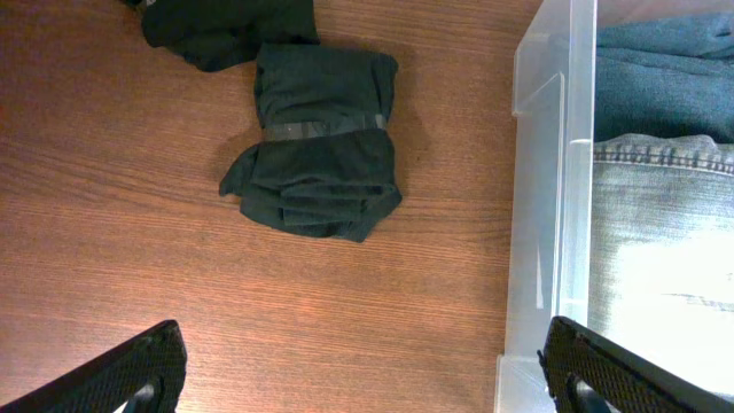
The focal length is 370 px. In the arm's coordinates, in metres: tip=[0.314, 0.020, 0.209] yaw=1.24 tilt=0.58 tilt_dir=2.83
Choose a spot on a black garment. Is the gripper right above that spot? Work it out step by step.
Black garment: pixel (314, 187)
Spot straight below the gripper: (369, 281)
Gap right in the image ~ -0.042 m
Gap up in the image ~ 0.072 m
Image right, in the arm's axes = (cos(yaw), sin(yaw)) = (cos(1.24), sin(1.24)) = (0.325, 0.946)
Image up, in the arm's axes = (-sin(yaw), cos(yaw)) = (-0.946, 0.325)
Move = gap right * image right + gap up * image up = -0.042 * (0.325, 0.946) + 0.072 * (-0.946, 0.325) = (-0.082, -0.016) m
Goal = tip + move = (0.314, 0.020) + (-0.082, -0.016) = (0.232, 0.004) m
Distance to move = sqrt((-0.082)**2 + (-0.016)**2) = 0.084 m
Lined up (within 0.02 m)? 0.084 >= 0.02, so no
